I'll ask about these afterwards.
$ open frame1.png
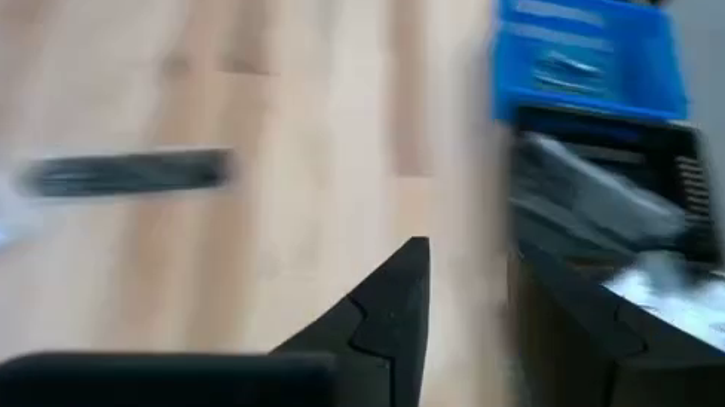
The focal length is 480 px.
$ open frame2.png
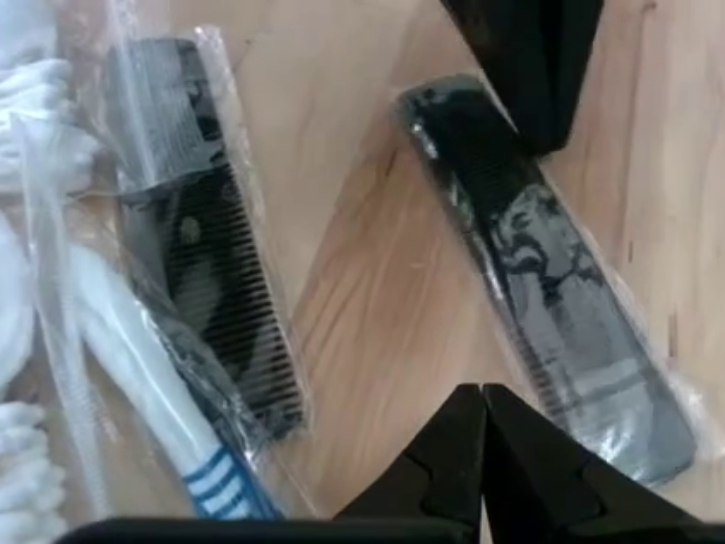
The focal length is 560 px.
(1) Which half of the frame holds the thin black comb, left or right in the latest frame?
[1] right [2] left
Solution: 1
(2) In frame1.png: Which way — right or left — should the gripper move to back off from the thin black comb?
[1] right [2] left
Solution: 1
